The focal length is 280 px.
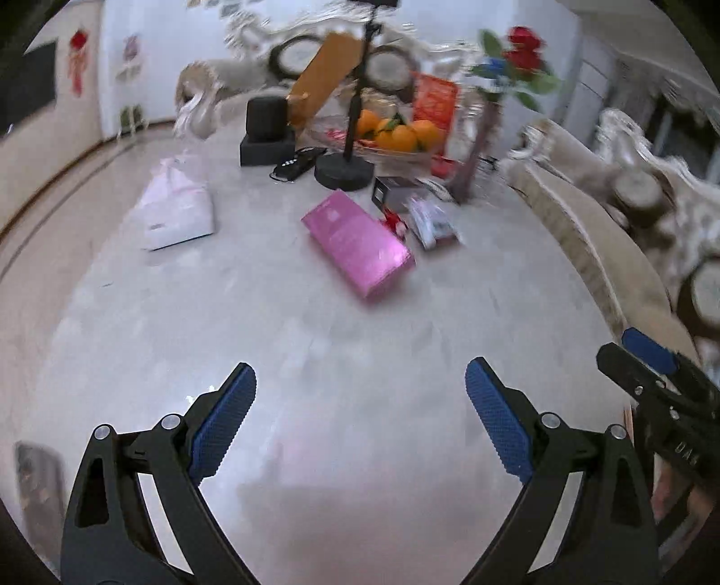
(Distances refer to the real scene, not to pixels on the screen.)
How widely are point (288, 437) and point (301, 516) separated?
5.6 cm

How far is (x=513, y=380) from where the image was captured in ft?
0.72

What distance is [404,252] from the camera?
23.9 cm

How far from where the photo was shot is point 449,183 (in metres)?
0.45

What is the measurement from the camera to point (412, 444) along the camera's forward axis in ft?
0.56

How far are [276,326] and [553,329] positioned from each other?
0.31m

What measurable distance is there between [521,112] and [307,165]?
262.8 centimetres

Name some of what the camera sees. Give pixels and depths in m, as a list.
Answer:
- white plastic bag (176, 211): 0.242 m
- pale marble tabletop (315, 360): 0.207 m
- crumpled white wrapper (431, 223): 0.306 m
- pink box (358, 245): 0.245 m
- small red packet (395, 221): 0.302 m

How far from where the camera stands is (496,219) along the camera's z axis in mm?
437

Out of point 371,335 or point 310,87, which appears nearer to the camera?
point 371,335

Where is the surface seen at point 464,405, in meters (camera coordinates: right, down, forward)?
(0.084, 0.091, 0.198)

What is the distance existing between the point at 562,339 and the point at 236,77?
1738mm

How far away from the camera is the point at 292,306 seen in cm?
23.9

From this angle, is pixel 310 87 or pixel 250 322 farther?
pixel 310 87

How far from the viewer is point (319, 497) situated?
5.45 inches

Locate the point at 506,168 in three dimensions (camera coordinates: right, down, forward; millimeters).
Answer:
(744, -631, 1158)

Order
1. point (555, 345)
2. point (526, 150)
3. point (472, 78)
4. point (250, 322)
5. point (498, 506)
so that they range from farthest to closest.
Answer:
point (472, 78) > point (526, 150) > point (555, 345) > point (250, 322) > point (498, 506)

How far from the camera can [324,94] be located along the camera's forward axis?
575 mm
